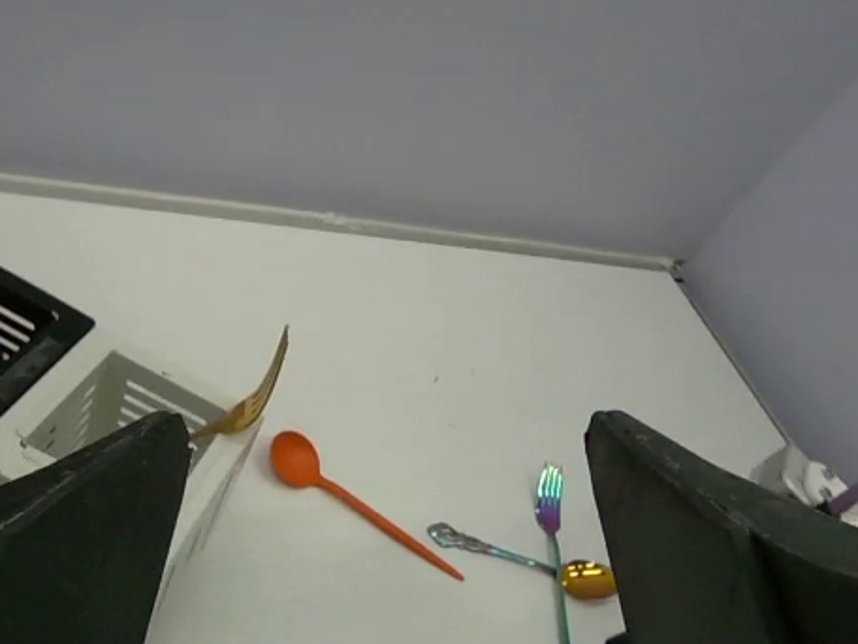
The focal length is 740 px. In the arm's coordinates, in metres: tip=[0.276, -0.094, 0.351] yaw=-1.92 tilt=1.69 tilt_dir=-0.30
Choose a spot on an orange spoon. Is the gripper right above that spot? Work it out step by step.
Orange spoon: pixel (294, 460)
Where the gripper would land: below the picture
Offset right in the picture ≈ 0.050 m
Offset up in the picture ≈ 0.235 m
Picture right, in the arm's axes = (cos(yaw), sin(yaw)) = (cos(-1.92), sin(-1.92)) = (-0.342, -0.940)
Picture up, in the arm's axes = (-sin(yaw), cos(yaw)) = (0.940, -0.342)
Move = offset right × picture right + offset up × picture up = 0.050 × (-0.342, -0.940) + 0.235 × (0.940, -0.342) = (0.204, -0.127) m
New position = tip + move = (0.276, -0.094) + (0.204, -0.127) = (0.480, -0.221) m
Length of the move = √(0.204² + (-0.127)²) = 0.240 m
Lined up (within 0.02 m)? 0.240 ≥ 0.02, so no
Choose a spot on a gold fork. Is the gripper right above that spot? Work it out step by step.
Gold fork: pixel (262, 394)
Where the gripper would land: below the picture
Offset right in the picture ≈ 0.000 m
Offset up in the picture ≈ 0.164 m
Picture right, in the arm's axes = (cos(yaw), sin(yaw)) = (cos(-1.92), sin(-1.92)) = (-0.342, -0.940)
Picture up, in the arm's axes = (-sin(yaw), cos(yaw)) = (0.940, -0.342)
Move = offset right × picture right + offset up × picture up = 0.000 × (-0.342, -0.940) + 0.164 × (0.940, -0.342) = (0.154, -0.056) m
New position = tip + move = (0.276, -0.094) + (0.154, -0.056) = (0.430, -0.150) m
Length of the move = √(0.154² + (-0.056)²) = 0.164 m
Lined up (within 0.02 m)? 0.164 ≥ 0.02, so no
